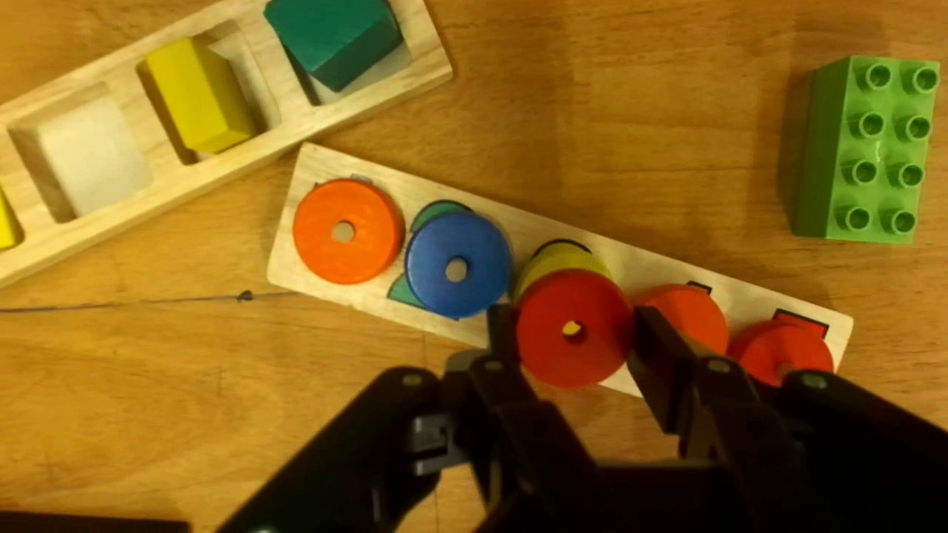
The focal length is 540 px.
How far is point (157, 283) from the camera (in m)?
0.21
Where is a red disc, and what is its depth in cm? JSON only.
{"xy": [574, 323], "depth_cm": 16.3}
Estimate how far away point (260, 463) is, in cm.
21.9
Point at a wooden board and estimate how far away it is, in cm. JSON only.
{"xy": [80, 193], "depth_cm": 20.4}
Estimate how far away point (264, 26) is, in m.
0.19
